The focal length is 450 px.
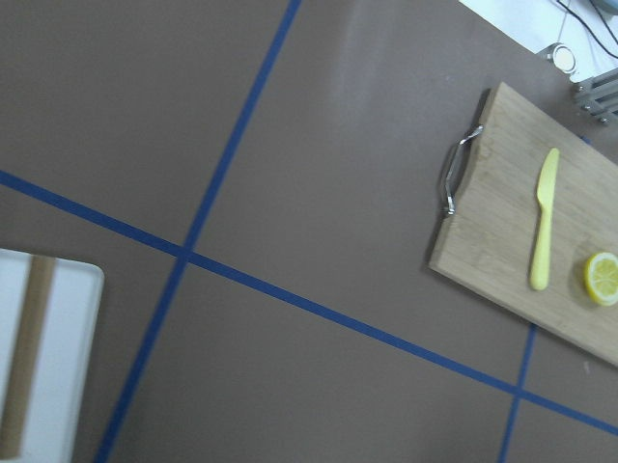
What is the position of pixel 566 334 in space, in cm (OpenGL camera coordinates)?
(30.3, -11.8, -52.9)

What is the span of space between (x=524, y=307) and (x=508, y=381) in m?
0.087

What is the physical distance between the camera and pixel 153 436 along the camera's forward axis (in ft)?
1.254

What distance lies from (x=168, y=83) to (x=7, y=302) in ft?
0.745

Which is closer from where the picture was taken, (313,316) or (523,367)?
(313,316)

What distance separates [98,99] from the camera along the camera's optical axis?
386 mm

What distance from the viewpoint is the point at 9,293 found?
35.3cm

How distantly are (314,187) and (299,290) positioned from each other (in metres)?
0.103

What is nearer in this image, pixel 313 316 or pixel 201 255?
pixel 201 255

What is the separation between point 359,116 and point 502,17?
24.6 cm

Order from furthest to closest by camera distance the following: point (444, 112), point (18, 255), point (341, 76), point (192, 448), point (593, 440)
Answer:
point (593, 440) > point (444, 112) > point (341, 76) > point (192, 448) > point (18, 255)

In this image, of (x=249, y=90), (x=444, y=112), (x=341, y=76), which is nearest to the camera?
(x=249, y=90)

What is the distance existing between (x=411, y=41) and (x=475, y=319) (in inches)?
12.53

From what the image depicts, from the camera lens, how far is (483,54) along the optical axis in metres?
0.533

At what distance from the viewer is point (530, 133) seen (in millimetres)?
531

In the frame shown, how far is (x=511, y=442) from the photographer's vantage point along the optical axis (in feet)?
1.662

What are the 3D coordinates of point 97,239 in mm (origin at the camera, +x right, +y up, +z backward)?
(-179, -5, -379)

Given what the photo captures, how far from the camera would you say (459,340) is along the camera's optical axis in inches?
19.43

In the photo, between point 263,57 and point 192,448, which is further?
point 263,57

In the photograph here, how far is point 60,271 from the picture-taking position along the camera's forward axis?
1.201 feet

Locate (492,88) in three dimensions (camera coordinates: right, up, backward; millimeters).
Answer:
(218, 174, -534)

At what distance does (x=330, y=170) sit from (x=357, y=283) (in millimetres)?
118

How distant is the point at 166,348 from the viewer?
1.283ft
